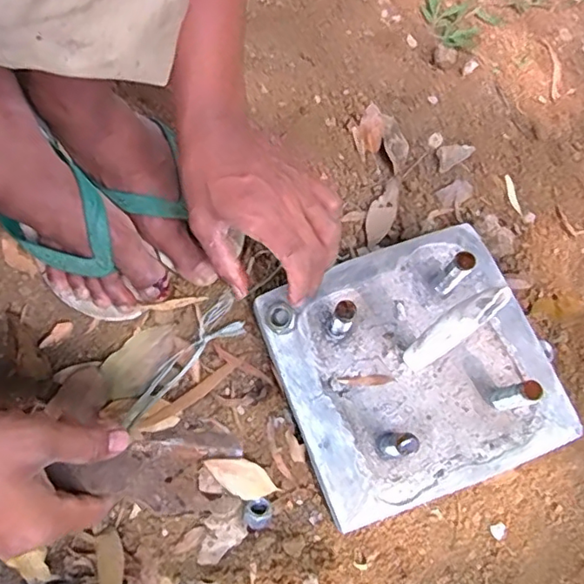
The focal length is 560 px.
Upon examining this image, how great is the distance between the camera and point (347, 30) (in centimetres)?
61.3

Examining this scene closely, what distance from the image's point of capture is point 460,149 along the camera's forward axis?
0.58m

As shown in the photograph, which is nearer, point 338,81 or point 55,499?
point 55,499

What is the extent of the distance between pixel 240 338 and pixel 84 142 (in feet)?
0.69

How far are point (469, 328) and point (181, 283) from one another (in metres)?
0.29

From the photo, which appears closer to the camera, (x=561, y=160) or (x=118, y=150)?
(x=118, y=150)

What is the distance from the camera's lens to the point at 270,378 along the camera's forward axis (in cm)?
49.5

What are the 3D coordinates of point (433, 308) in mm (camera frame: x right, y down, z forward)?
(118, 14, 466)

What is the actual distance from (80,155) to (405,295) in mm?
298

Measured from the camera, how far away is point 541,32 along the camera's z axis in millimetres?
684

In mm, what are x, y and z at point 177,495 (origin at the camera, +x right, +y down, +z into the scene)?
(-75, 133, 368)

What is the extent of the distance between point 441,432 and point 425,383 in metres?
0.04

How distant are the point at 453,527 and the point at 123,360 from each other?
0.32 metres

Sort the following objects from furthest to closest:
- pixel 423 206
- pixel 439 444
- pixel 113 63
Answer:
1. pixel 423 206
2. pixel 439 444
3. pixel 113 63

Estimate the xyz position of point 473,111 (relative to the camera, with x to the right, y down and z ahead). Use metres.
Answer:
(0.200, -0.200, 0.617)

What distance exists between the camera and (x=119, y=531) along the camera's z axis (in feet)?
1.56

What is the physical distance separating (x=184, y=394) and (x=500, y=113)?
0.46m

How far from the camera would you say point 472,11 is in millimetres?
661

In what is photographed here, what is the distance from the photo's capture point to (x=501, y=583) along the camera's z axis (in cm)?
48.1

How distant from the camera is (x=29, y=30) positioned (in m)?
0.27

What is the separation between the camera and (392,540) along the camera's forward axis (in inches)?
18.69

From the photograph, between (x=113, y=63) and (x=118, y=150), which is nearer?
(x=113, y=63)

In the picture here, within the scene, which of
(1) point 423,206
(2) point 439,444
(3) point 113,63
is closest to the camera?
(3) point 113,63
